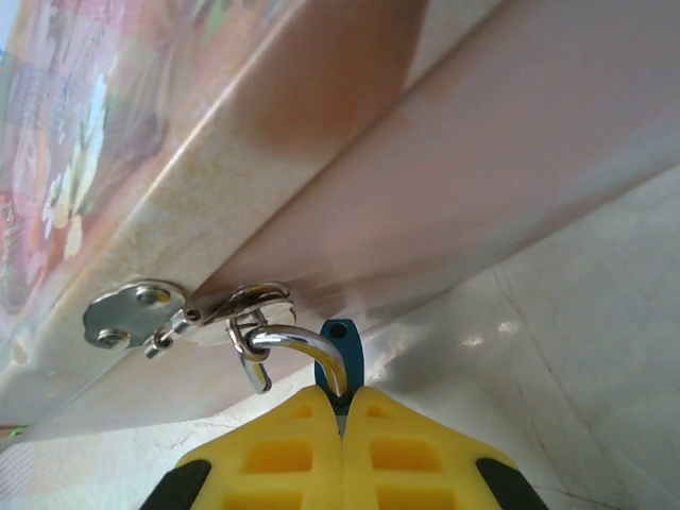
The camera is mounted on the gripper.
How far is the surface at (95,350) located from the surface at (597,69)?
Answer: Around 9.3 cm.
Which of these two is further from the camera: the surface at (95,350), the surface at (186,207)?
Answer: The surface at (95,350).
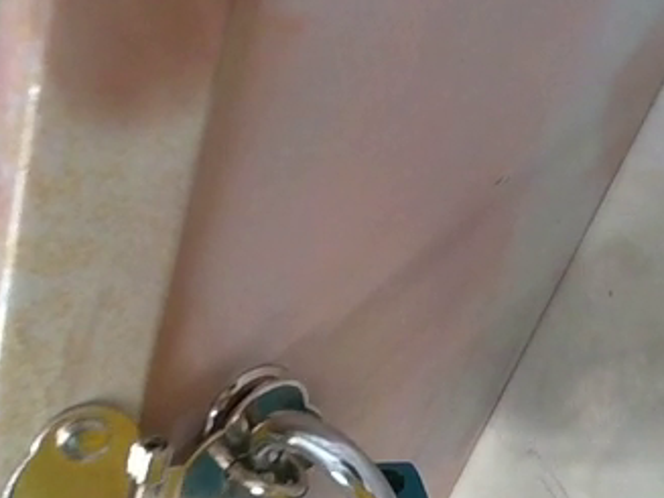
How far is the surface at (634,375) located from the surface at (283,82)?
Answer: Around 7.2 cm.
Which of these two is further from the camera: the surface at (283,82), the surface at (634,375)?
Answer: The surface at (634,375).
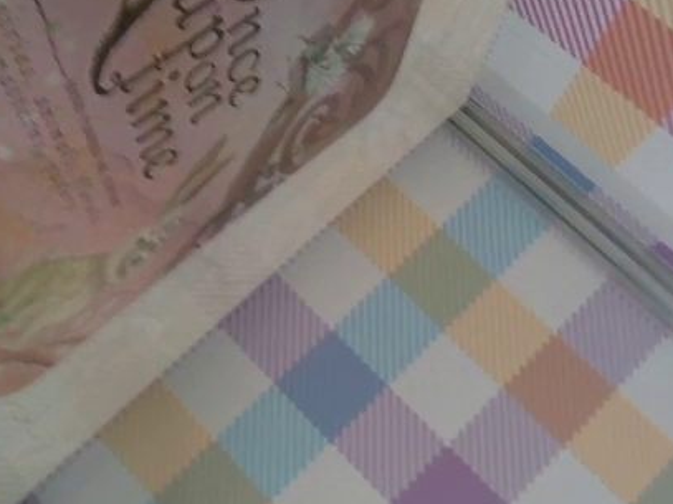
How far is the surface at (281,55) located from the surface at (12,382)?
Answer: Around 12.1 cm.
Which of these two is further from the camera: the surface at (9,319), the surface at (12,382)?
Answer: The surface at (12,382).
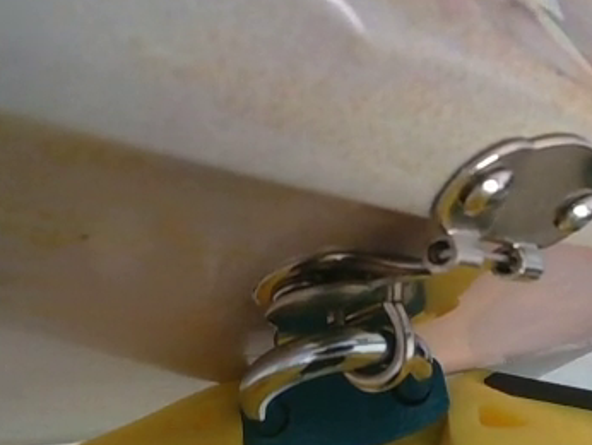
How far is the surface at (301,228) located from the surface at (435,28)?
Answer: Around 2.4 cm.
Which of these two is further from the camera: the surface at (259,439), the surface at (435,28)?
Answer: The surface at (259,439).
